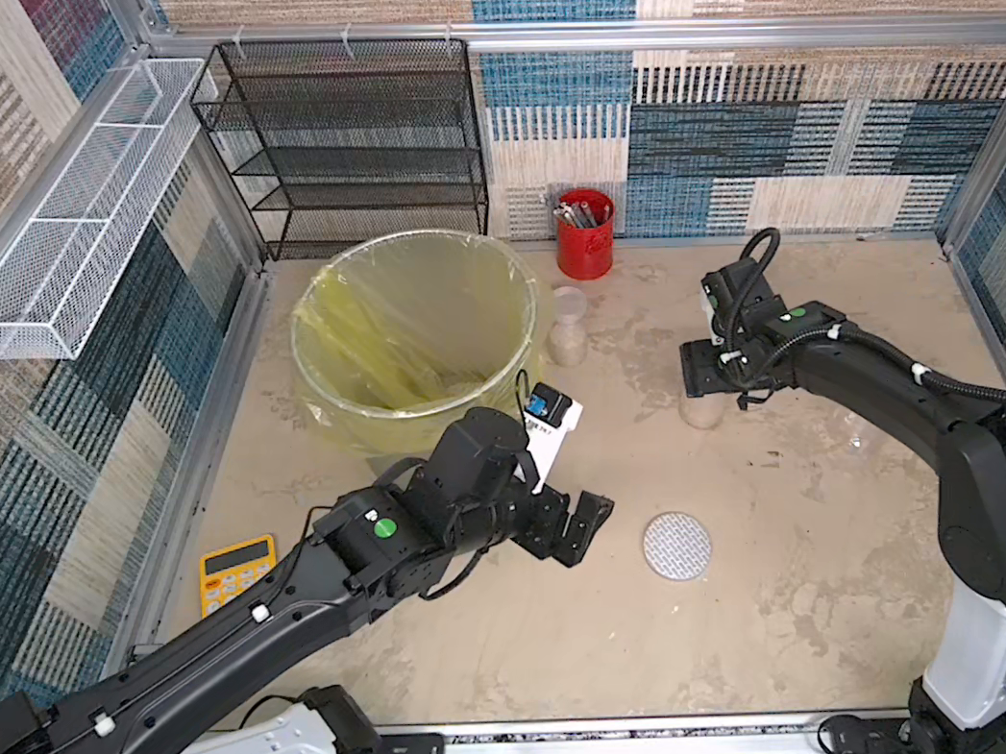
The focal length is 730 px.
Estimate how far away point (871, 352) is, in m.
0.629
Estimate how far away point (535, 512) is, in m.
0.659
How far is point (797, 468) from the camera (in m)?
0.973
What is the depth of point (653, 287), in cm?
117.8
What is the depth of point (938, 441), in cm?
53.4
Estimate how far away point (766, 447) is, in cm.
99.1
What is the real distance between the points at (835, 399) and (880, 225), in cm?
71.5
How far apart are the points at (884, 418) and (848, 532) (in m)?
0.384
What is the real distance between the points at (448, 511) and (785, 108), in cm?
81.0
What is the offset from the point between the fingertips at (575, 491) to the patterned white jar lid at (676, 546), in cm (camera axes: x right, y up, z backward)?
12.4, -10.0, -13.5
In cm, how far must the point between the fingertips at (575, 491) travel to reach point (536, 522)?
10.4
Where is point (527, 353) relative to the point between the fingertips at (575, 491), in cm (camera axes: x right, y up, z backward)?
-4.9, 14.3, 0.6
